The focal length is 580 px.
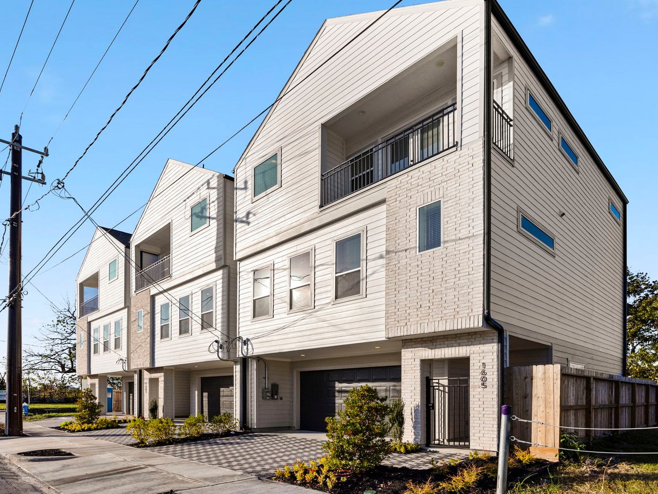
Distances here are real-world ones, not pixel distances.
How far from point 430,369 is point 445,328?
1685 millimetres

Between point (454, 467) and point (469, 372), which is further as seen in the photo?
point (469, 372)

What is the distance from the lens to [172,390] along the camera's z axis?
24443 millimetres

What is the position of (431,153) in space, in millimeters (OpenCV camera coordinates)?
(2570, -2356, 14761)

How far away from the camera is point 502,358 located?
451 inches

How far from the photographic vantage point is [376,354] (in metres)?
16.2

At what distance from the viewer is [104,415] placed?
32831 millimetres

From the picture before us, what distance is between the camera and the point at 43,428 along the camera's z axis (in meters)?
23.3

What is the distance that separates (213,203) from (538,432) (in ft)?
43.1

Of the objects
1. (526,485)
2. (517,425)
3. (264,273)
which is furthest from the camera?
(264,273)

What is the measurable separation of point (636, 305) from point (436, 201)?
75.7 ft

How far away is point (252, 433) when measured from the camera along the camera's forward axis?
17.6 metres

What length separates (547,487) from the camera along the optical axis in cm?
837

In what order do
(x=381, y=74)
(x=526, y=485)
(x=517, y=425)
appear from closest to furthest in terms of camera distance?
(x=526, y=485) → (x=517, y=425) → (x=381, y=74)

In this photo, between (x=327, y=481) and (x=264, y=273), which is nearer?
(x=327, y=481)

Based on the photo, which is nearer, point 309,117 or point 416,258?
point 416,258

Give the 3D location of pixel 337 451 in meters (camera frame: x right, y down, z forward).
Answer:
(0.15, 3.47, 9.94)

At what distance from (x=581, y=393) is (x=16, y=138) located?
20043 millimetres

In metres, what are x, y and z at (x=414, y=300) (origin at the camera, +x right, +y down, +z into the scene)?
(1.85, 1.17, 12.72)

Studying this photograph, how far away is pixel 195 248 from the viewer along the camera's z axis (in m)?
21.3

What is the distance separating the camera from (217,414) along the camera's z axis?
22.6 m

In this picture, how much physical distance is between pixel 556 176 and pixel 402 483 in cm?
997

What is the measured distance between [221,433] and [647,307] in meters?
22.7
